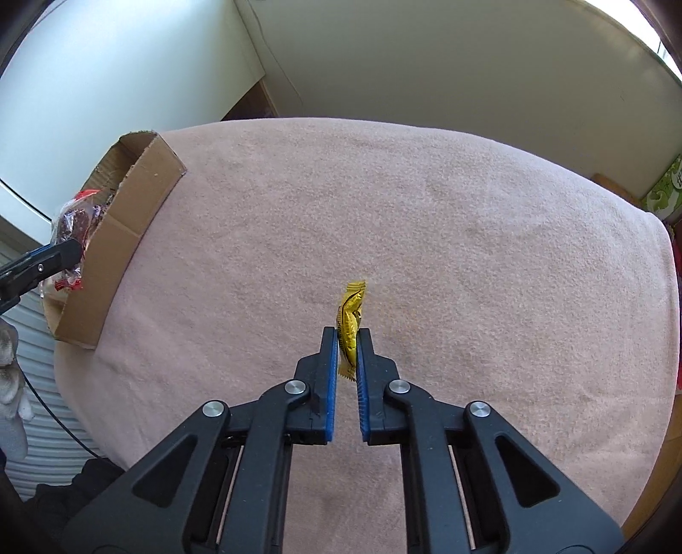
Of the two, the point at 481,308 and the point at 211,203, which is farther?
the point at 211,203

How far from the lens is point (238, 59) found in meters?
0.46

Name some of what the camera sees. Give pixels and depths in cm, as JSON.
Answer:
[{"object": "yellow candy", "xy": [350, 328], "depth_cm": 11.7}, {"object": "pink cloth", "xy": [426, 213], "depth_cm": 17.8}]

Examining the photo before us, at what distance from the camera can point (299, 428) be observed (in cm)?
6.5

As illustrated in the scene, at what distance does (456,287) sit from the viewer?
15.5 cm

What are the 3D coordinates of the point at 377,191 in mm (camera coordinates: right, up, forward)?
(27, 60, 192)

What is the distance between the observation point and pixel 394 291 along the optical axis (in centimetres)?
16.3

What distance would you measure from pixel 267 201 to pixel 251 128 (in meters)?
0.12

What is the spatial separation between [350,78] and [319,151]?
457mm

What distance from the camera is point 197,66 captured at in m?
0.38

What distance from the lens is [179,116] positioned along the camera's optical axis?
0.40 m

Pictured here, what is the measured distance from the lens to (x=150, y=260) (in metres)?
0.21

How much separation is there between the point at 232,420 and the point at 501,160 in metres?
0.25

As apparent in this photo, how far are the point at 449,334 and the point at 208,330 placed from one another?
16.9 centimetres

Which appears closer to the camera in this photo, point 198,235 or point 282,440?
point 282,440

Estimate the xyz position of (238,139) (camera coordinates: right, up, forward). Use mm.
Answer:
(-115, 145, 251)

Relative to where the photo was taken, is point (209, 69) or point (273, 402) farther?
point (209, 69)

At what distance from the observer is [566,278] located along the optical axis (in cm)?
13.8
